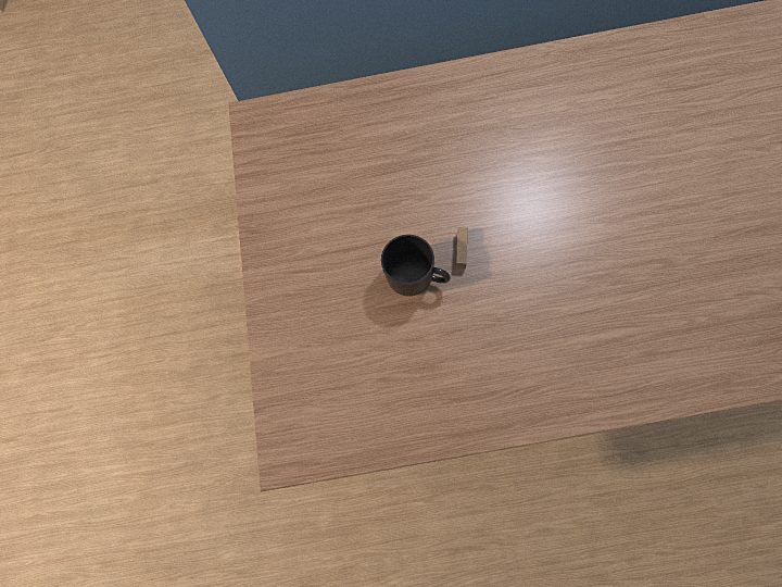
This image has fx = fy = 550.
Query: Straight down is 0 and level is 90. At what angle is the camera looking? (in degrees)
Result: 19
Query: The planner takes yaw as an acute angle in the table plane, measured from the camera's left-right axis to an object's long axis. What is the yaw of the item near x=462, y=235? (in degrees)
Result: 86
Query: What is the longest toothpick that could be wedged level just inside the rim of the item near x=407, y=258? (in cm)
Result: 7.8
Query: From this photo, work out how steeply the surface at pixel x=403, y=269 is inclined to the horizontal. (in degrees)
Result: 0
